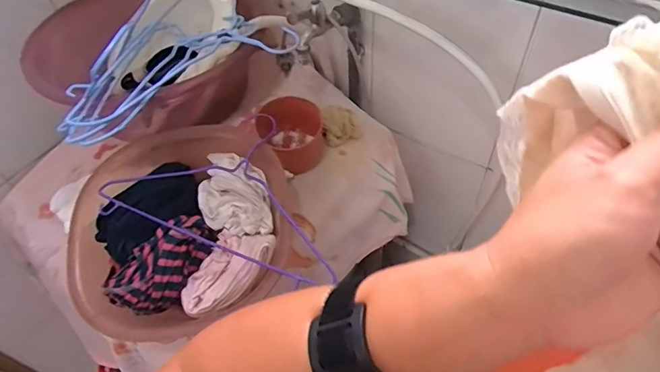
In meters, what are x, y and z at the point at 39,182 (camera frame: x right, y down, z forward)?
(-0.510, -0.006, 0.808)

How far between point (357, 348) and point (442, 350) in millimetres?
39

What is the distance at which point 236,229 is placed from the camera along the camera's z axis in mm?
626

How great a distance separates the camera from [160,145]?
2.251 feet

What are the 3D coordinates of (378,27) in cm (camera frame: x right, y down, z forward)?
(8.2, -26.5, 77.3)

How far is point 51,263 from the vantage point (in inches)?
27.90

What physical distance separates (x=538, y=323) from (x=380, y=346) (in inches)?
2.81

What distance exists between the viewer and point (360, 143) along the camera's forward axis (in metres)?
0.787

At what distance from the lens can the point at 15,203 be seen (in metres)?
0.802

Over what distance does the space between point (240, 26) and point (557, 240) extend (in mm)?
620

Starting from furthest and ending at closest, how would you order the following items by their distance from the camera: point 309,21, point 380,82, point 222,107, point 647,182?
1. point 380,82
2. point 222,107
3. point 309,21
4. point 647,182

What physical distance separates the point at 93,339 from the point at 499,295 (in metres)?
1.074

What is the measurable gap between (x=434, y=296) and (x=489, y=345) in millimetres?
32

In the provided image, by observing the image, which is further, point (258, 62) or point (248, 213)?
point (258, 62)

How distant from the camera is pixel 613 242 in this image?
169 mm

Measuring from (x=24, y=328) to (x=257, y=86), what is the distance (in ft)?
2.834

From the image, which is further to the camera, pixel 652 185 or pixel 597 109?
pixel 597 109

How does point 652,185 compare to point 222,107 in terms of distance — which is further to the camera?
point 222,107

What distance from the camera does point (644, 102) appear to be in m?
0.182

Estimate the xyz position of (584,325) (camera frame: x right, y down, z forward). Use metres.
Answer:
(0.104, 0.057, 0.189)

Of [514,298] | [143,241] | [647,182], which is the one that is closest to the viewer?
[647,182]

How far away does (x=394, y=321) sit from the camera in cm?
21.6

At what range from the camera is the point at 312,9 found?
680 mm
